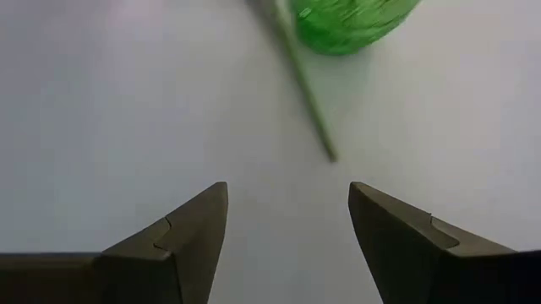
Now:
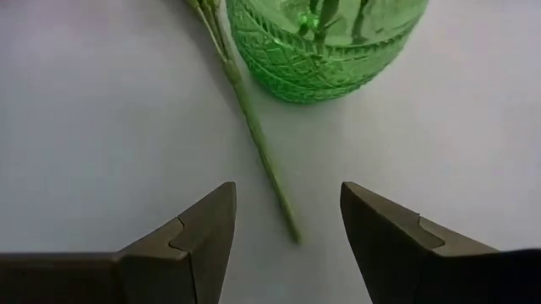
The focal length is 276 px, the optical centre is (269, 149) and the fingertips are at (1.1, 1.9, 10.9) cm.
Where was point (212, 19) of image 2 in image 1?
out of view
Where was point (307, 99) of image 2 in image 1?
[343, 45]
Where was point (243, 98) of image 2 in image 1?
[291, 50]
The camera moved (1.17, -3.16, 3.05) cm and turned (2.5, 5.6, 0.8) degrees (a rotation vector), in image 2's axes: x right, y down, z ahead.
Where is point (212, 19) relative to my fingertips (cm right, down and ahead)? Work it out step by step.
In image 1: out of view, so can't triangulate
Estimated depth ≈ 14.8 cm
Right of the camera = (x − centre x) × depth ÷ focal length = (212 − 269) × 14.8 ÷ 276 = -3.1 cm
Down from the camera = (y − centre y) × depth ÷ focal length = (19 − 149) × 14.8 ÷ 276 = -7.0 cm
Offset = (right, down, depth) − fingertips = (-3.1, -7.0, 14.8) − (1.1, 1.9, 10.9) = (-4.2, -8.9, 3.9) cm
If I closed now, would that point be between the fingertips? no
